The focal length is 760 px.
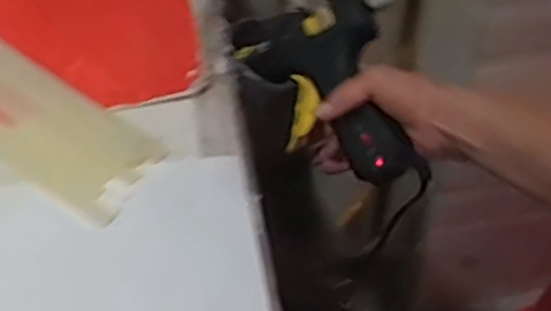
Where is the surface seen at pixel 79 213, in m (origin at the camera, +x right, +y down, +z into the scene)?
(-0.122, 0.036, 0.487)

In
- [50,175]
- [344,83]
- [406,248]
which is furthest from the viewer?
[406,248]

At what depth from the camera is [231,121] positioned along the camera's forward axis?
54.7cm

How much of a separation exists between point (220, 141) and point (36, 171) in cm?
12.1

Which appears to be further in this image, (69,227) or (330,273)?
(330,273)

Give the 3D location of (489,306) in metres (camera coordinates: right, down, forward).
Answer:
(0.349, 0.247, 1.228)

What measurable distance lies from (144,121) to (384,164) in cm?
17.7

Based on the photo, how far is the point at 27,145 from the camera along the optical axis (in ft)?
1.696

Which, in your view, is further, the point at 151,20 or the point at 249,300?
the point at 151,20

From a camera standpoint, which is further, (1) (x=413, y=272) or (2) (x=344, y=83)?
(1) (x=413, y=272)

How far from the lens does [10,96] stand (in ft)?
1.791

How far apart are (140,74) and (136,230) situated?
0.479 ft

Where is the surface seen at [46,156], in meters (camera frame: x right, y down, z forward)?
(-0.149, 0.000, 0.510)

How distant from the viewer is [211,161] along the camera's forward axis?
0.510 meters

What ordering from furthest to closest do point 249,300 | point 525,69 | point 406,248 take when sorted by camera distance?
point 406,248 → point 525,69 → point 249,300

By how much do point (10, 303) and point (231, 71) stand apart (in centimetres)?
22.9

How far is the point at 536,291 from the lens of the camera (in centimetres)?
119.1

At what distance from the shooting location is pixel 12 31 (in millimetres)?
609

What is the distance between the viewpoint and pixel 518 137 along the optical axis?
0.515 m

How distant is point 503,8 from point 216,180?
390 millimetres

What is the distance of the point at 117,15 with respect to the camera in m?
0.614

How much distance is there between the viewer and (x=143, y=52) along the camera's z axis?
1.930ft

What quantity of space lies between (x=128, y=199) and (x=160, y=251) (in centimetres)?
4.8
